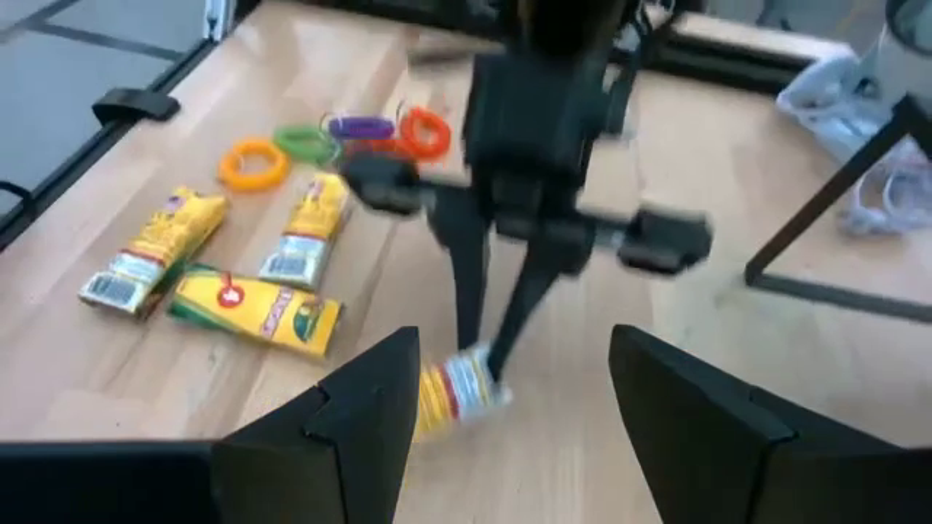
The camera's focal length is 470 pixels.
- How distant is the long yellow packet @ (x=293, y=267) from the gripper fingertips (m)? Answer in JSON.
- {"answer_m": 0.214}
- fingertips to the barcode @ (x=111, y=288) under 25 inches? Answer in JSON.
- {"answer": true}
